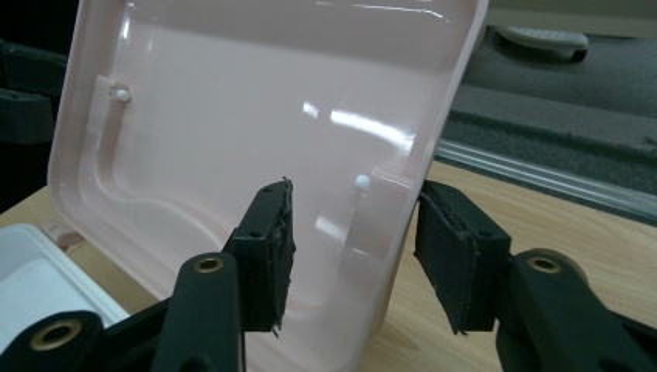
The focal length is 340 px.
How do the lid at (233, 99) and the point at (622, 106) compare, which is closer to the camera?

The lid at (233, 99).

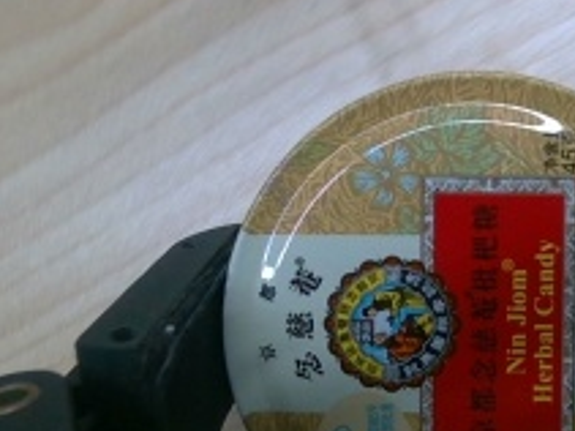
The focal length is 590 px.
How do the point at (355, 203) and the point at (303, 39) compare, which is closer to the camera?

The point at (355, 203).

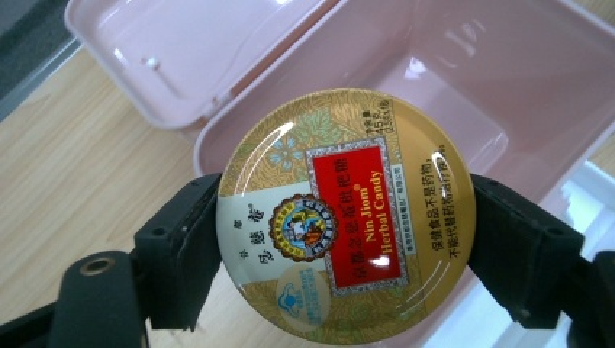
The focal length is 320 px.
How do the round gold candy tin at (347, 218) and the pink box at (464, 80) compare, which is closer to the camera?

The round gold candy tin.

